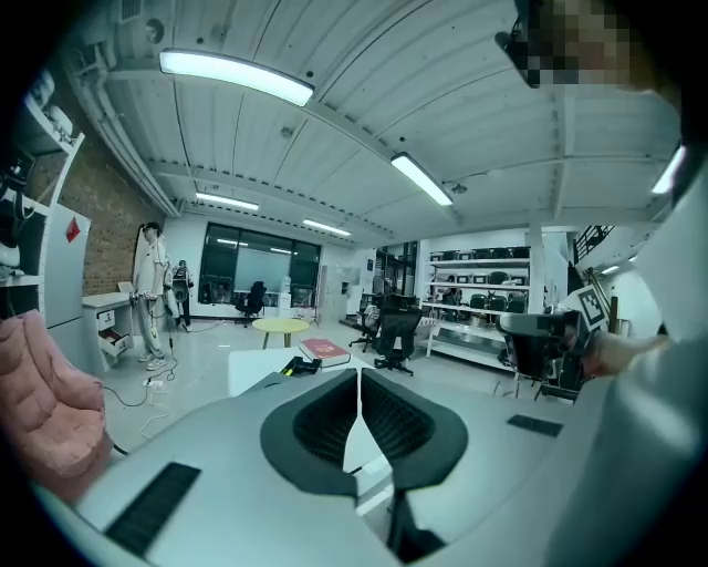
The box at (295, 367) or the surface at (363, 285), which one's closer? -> The box at (295, 367)
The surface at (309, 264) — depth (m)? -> 5.21 m
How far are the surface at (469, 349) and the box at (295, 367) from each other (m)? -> 3.51 m
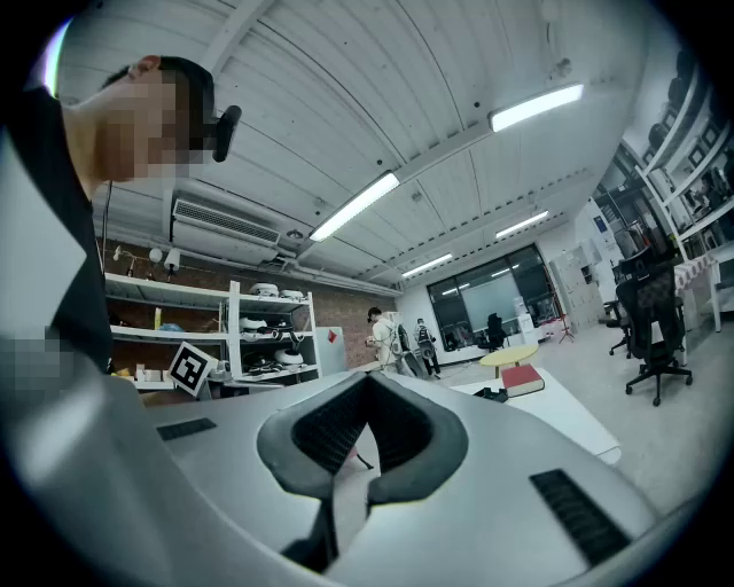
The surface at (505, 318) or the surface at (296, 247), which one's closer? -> The surface at (296, 247)
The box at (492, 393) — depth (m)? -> 0.63 m
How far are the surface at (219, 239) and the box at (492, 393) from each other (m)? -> 2.79 m
